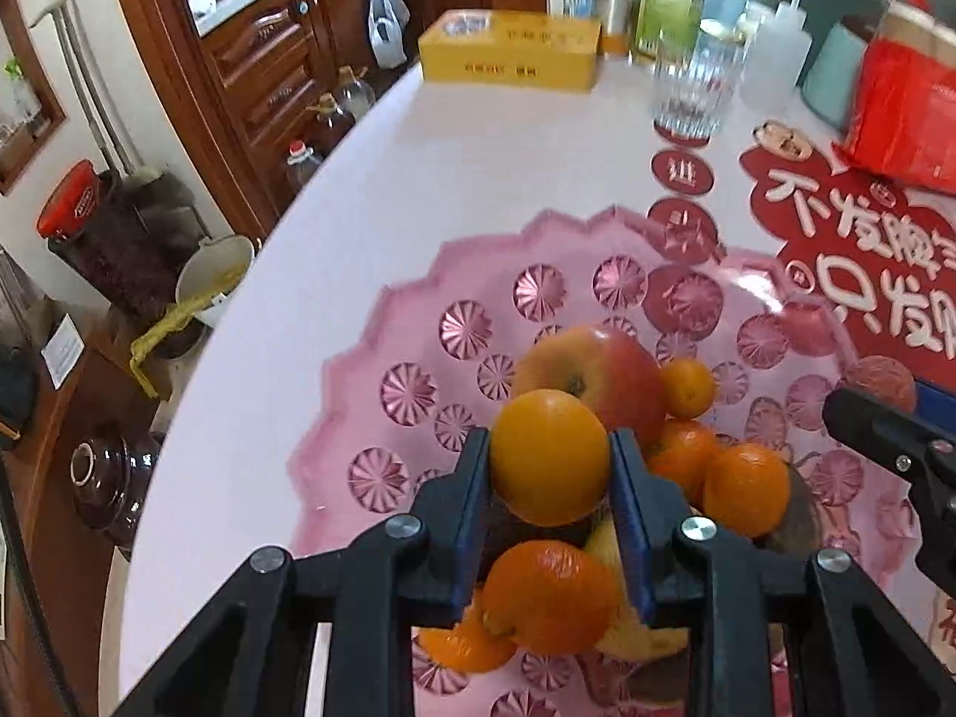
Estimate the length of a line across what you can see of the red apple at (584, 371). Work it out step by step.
Physical span ≈ 6.9 cm
Edges: (530, 349), (669, 405)
Apparent span = √((669 − 530)² + (405 − 349)²) = 150 px
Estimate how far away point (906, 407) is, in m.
0.118
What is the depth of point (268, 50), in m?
0.907
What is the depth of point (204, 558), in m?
0.187
